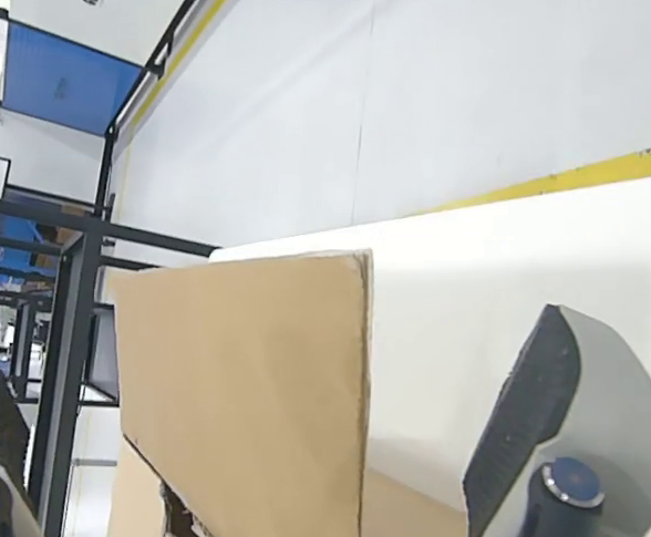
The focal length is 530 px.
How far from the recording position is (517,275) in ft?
1.019

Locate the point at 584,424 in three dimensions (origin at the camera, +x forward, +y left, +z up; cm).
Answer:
(7.9, -3.7, -2.3)

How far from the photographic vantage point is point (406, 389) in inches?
14.70

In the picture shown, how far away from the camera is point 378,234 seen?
0.436 metres

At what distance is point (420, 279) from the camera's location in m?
0.381

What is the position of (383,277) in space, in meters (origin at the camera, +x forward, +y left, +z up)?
(0.417, -0.044, -0.008)

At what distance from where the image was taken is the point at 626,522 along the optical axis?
76mm

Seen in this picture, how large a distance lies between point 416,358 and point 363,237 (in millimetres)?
123

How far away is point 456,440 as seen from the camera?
12.90 inches

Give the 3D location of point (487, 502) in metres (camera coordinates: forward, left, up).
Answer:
(0.082, -0.024, -0.035)

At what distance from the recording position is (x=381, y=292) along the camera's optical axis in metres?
0.417

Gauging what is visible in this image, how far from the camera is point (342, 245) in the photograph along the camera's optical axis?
1.569 feet

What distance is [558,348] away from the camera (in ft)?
0.297
